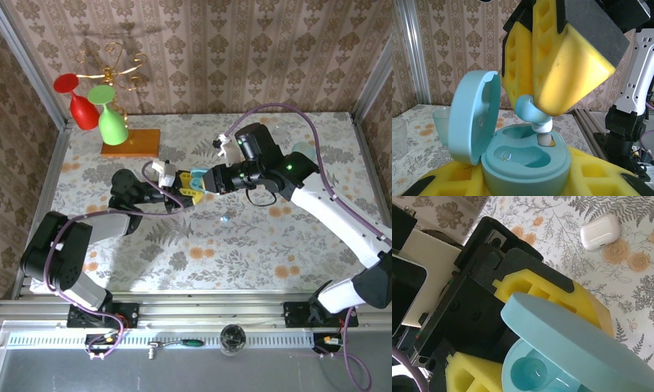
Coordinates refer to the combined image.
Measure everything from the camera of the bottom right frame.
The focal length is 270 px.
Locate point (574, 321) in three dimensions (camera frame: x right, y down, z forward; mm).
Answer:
(17, 9, 88)

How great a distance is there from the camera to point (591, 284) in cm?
40.3

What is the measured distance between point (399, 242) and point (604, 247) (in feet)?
1.115

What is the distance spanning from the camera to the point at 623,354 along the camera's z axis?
0.256 ft

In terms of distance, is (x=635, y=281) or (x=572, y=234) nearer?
(x=635, y=281)

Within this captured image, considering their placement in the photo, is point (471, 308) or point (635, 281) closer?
point (471, 308)

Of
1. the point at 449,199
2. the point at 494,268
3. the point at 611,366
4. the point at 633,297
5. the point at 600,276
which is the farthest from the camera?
the point at 449,199

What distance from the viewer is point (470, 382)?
0.428 feet

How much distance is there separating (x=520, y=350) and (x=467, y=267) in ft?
0.186

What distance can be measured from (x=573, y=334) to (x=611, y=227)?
0.348m

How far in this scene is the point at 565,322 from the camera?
8.4 cm

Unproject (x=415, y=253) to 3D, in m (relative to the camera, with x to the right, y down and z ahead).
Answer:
(-0.053, -0.020, 0.139)

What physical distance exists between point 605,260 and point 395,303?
1.104ft

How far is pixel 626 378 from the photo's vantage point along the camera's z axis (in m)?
0.066

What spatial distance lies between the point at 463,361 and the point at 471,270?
4.6 cm

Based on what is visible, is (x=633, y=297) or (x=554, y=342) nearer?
(x=554, y=342)

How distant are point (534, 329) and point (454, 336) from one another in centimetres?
8.6

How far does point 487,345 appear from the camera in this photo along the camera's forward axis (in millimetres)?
168

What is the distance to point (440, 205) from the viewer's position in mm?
661

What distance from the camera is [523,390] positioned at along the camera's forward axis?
0.110 meters

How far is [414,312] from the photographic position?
0.504 ft

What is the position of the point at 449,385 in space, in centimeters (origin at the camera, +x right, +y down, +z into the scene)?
(-3.6, 4.5, 13.0)

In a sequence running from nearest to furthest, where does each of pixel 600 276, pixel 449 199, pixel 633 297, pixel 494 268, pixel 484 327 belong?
pixel 494 268 → pixel 484 327 → pixel 633 297 → pixel 600 276 → pixel 449 199
